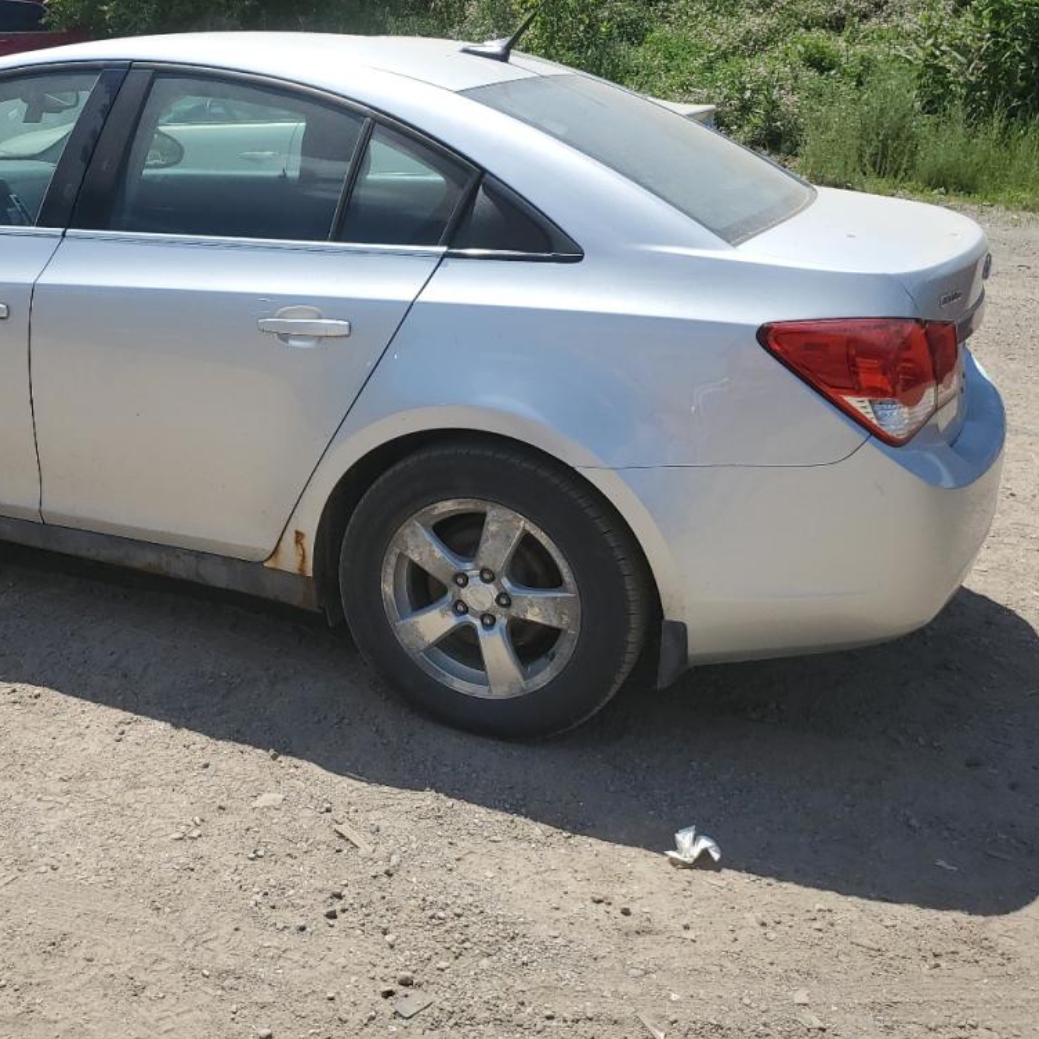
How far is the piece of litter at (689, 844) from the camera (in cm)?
329.3
